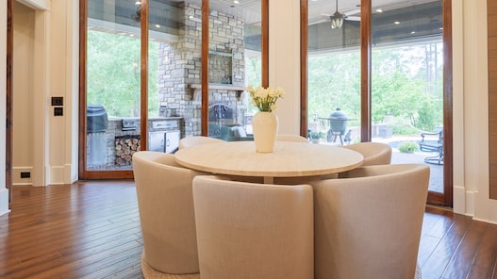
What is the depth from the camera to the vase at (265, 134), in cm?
221.1
